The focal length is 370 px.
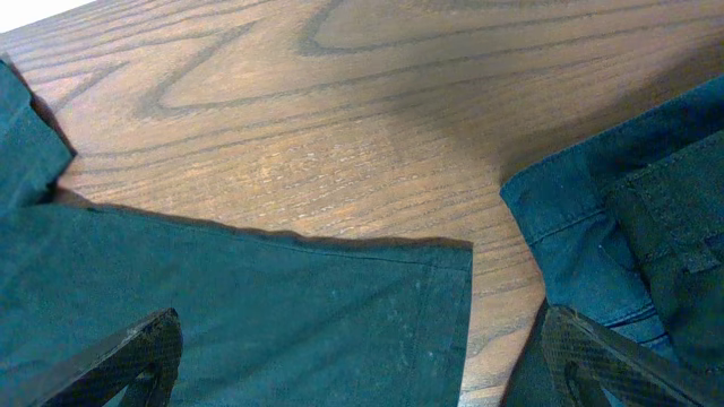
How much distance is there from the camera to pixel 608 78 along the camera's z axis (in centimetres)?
22.8

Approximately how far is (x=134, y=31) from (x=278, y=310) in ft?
0.823

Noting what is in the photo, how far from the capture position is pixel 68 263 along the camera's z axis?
0.282 metres

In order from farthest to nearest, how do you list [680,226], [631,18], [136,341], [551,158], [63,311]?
[63,311] > [631,18] > [551,158] > [680,226] > [136,341]

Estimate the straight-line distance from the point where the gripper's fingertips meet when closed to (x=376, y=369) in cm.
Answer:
15.9

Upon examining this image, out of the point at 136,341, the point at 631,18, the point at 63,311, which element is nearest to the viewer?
the point at 136,341

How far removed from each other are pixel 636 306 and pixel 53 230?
1.294 feet

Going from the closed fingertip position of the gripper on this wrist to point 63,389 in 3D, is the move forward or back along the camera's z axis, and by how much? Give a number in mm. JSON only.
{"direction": "back", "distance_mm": 36}

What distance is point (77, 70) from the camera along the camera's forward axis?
0.299 meters

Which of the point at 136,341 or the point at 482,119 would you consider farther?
the point at 482,119

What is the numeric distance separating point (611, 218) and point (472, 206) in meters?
0.075

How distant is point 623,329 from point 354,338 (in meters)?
0.150

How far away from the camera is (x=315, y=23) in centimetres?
26.6

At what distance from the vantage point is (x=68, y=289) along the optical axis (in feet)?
0.918

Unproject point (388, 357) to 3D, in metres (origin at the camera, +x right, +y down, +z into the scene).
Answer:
(0.019, 0.100, 0.235)

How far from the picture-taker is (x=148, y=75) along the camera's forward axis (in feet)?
0.942

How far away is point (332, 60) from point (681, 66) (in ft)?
0.722

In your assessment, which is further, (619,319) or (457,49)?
(457,49)

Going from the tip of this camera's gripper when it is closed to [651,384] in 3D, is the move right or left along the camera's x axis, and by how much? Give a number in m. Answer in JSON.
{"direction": "right", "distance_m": 0.050}

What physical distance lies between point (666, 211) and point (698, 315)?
4.8 cm

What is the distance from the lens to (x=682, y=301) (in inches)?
6.63

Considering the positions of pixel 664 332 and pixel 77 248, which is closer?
pixel 664 332

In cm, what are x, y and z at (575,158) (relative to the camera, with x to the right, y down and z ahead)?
(12.2, -2.4, 20.6)

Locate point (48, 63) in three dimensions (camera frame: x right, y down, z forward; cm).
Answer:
(-26.0, -11.6, 30.5)

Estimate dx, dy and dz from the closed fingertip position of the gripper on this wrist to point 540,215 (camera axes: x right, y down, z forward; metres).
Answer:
(0.101, -0.027, 0.107)

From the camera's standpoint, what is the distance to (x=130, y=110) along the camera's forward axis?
0.287 meters

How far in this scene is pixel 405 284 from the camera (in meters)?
0.238
